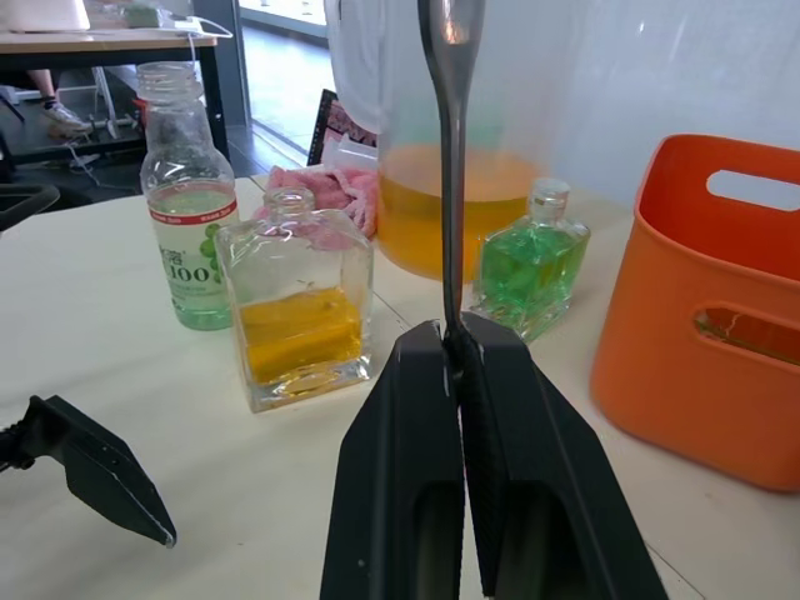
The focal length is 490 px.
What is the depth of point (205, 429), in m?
0.323
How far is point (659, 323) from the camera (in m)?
0.290
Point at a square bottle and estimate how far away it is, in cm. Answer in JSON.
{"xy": [298, 308], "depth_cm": 31.8}
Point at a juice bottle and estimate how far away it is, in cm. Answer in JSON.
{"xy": [185, 251], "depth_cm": 37.0}
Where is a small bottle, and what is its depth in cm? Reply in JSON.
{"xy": [533, 264], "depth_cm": 38.5}
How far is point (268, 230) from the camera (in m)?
0.304
